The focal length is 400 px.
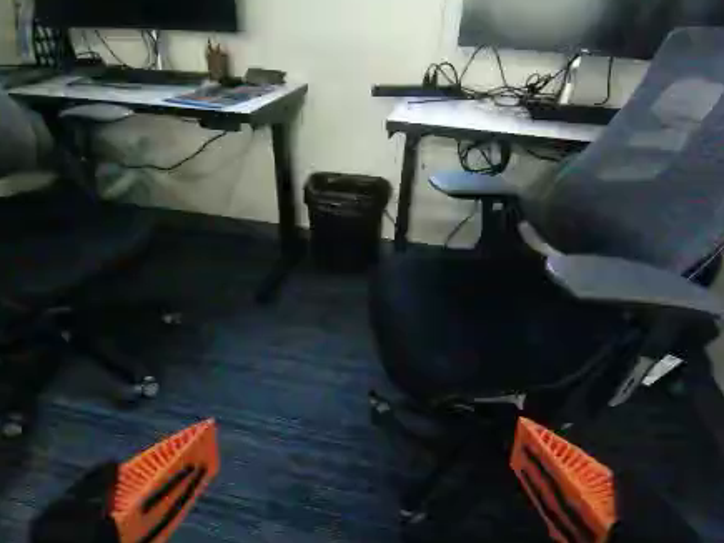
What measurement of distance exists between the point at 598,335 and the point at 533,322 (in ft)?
0.39

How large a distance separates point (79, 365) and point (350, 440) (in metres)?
1.00

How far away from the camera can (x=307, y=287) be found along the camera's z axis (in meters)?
1.83

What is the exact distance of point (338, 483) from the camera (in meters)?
1.01

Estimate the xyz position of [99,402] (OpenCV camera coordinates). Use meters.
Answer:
(-0.849, 0.418, 1.209)

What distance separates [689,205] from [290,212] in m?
1.57

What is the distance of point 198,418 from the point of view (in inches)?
46.26

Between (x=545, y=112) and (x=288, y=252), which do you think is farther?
(x=288, y=252)

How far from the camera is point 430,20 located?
1603 mm

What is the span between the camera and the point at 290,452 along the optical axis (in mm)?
1088

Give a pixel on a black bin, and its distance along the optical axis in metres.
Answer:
(345, 219), 1.827 metres

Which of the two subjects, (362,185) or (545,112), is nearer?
(545,112)

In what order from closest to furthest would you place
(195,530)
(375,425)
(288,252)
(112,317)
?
(195,530)
(375,425)
(112,317)
(288,252)

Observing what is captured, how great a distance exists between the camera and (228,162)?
2.07 metres

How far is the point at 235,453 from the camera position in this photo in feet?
3.52

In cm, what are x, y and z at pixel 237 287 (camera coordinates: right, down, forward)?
(-56.7, 7.7, 180.2)

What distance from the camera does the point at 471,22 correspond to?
1462mm

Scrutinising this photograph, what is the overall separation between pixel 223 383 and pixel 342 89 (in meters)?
1.28
